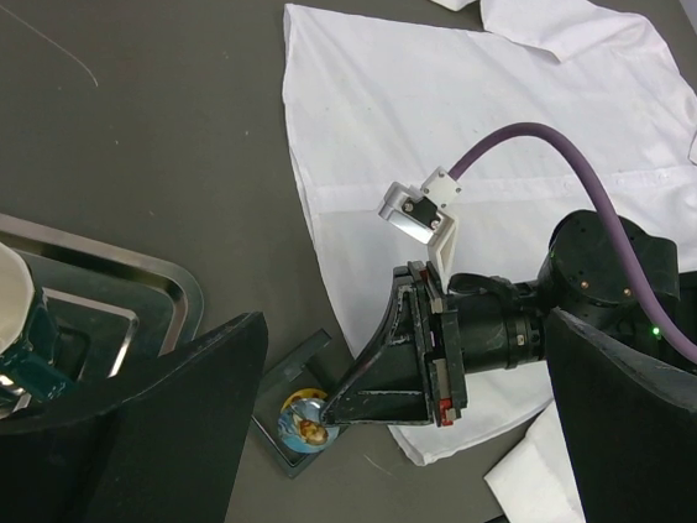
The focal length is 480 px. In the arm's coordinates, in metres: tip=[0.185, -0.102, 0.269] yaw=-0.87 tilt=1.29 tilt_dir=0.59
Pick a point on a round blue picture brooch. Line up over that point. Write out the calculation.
Round blue picture brooch: at (298, 423)
Going straight down, the gripper lands at: (288, 405)
Offset right in the picture ~ 0.007 m
Offset up in the picture ~ -0.013 m
Picture right, in the arm's axes = (cos(yaw), sin(yaw)) = (cos(-0.87), sin(-0.87)) = (0.645, -0.764)
Picture up, in the arm's axes = (-sin(yaw), cos(yaw)) = (0.764, 0.645)
Move = offset right * picture right + offset up * picture up = 0.007 * (0.645, -0.764) + (-0.013) * (0.764, 0.645) = (-0.005, -0.014) m
Target = tip + move = (0.185, -0.102) + (-0.005, -0.014) = (0.180, -0.116) m
Length of the move = sqrt((-0.005)**2 + (-0.014)**2) = 0.015 m
Lined up before the move (within 0.02 m)? 0.015 < 0.02, so yes
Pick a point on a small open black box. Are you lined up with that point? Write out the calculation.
Small open black box: at (284, 378)
Going straight down, the gripper lands at: (288, 405)
Offset right in the picture ~ -0.006 m
Offset up in the picture ~ 0.017 m
Picture right, in the arm's axes = (cos(yaw), sin(yaw)) = (cos(-0.87), sin(-0.87)) = (0.645, -0.764)
Picture up, in the arm's axes = (-sin(yaw), cos(yaw)) = (0.764, 0.645)
Move = offset right * picture right + offset up * picture up = -0.006 * (0.645, -0.764) + 0.017 * (0.764, 0.645) = (0.009, 0.016) m
Target = tip + move = (0.185, -0.102) + (0.009, 0.016) = (0.194, -0.086) m
Length of the move = sqrt(0.009**2 + 0.016**2) = 0.018 m
Lined up (within 0.02 m)? 0.018 < 0.02, so yes
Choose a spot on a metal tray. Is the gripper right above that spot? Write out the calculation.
Metal tray: at (121, 272)
Going straight down, the gripper lands at: (288, 405)
Offset right in the picture ~ -0.132 m
Offset up in the picture ~ 0.090 m
Picture right, in the arm's axes = (cos(yaw), sin(yaw)) = (cos(-0.87), sin(-0.87)) = (0.645, -0.764)
Picture up, in the arm's axes = (-sin(yaw), cos(yaw)) = (0.764, 0.645)
Move = offset right * picture right + offset up * picture up = -0.132 * (0.645, -0.764) + 0.090 * (0.764, 0.645) = (-0.016, 0.159) m
Target = tip + move = (0.185, -0.102) + (-0.016, 0.159) = (0.169, 0.057) m
Length of the move = sqrt((-0.016)**2 + 0.159**2) = 0.160 m
Lined up (within 0.02 m)? 0.160 >= 0.02, so no
